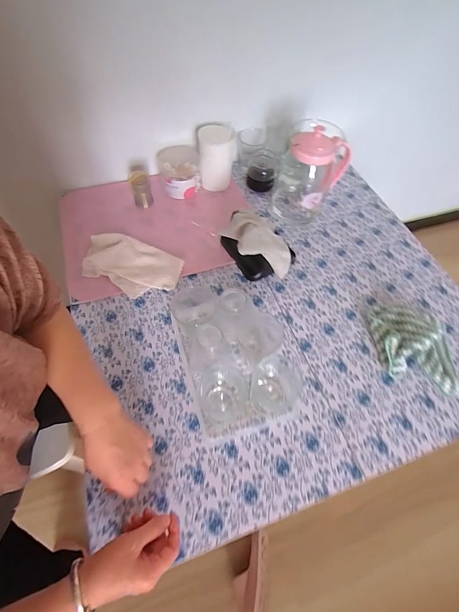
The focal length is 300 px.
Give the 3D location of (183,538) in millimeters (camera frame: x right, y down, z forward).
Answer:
(-63, 313, 418)

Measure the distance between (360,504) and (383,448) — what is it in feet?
1.83

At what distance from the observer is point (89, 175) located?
0.67 m

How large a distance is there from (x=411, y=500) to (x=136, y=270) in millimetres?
1029

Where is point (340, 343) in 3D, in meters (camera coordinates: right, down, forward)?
(0.207, 0.069, 0.574)

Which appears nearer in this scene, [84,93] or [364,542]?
[84,93]

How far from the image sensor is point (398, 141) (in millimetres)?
1029

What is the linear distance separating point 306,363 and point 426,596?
785 millimetres

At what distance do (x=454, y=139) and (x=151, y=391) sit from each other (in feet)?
4.34

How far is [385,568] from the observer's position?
83.2 centimetres

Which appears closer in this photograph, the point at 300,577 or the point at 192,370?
the point at 192,370

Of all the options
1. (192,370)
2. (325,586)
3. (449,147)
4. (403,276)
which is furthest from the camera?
(449,147)

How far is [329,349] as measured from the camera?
56.7 centimetres

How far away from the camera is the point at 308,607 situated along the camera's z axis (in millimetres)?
813

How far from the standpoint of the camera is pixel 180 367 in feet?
1.75

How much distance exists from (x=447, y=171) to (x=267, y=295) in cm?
111.9

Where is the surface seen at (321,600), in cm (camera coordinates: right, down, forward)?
(23.7, 76.3, 81.7)

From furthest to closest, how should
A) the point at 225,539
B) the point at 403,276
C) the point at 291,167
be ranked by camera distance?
the point at 291,167 → the point at 403,276 → the point at 225,539

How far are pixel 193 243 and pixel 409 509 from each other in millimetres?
984

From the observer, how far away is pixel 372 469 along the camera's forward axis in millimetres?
473

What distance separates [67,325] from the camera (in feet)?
1.23

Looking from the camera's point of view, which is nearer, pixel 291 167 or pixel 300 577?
pixel 291 167

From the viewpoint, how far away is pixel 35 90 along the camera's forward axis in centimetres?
45.1
